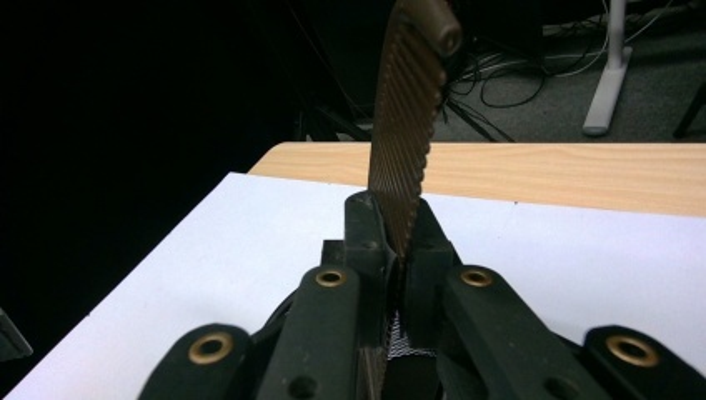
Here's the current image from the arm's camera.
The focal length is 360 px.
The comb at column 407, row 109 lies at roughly 71mm from the camera.
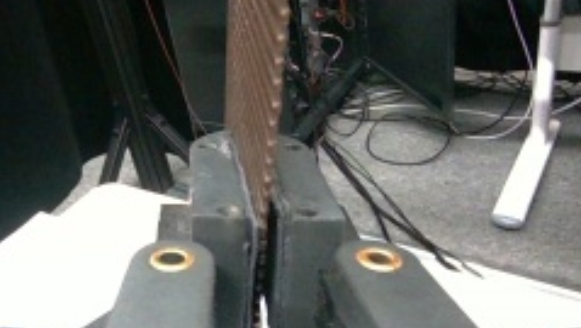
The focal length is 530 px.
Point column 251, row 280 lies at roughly 83mm from the camera.
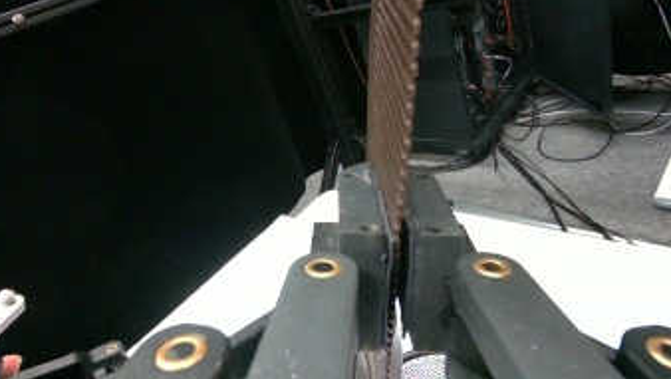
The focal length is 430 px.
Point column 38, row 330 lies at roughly 1008mm from the camera.
